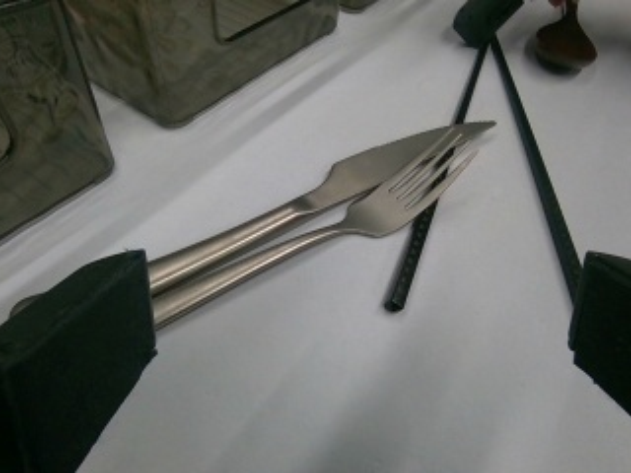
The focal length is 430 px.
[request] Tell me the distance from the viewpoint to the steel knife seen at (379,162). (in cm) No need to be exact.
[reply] 21
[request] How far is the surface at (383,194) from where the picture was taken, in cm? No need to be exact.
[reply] 20
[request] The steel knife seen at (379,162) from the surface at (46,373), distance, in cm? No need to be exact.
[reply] 17
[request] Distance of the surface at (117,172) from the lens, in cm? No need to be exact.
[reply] 19
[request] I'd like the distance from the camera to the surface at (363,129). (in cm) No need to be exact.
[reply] 23
